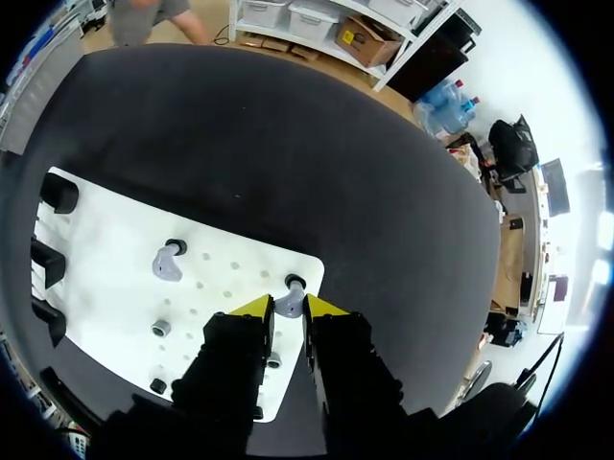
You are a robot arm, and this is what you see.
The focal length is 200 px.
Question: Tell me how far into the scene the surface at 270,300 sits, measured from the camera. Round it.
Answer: 4 inches

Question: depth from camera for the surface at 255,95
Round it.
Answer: 6 inches

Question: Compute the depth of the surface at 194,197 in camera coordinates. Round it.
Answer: 5 inches

